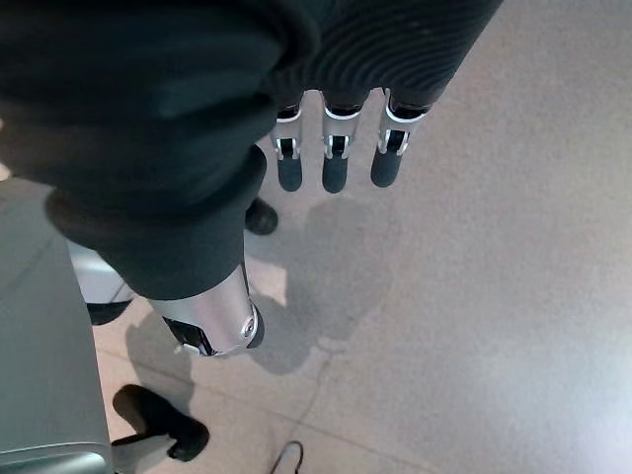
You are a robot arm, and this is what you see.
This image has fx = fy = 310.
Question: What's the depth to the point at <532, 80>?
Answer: 19.5 in

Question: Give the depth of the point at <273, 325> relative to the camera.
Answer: 22.0 in

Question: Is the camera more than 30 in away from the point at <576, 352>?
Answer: No

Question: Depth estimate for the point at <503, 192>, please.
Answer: 20.2 in

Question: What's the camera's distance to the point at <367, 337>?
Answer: 21.6 in

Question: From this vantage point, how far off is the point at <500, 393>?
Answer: 21.5 in

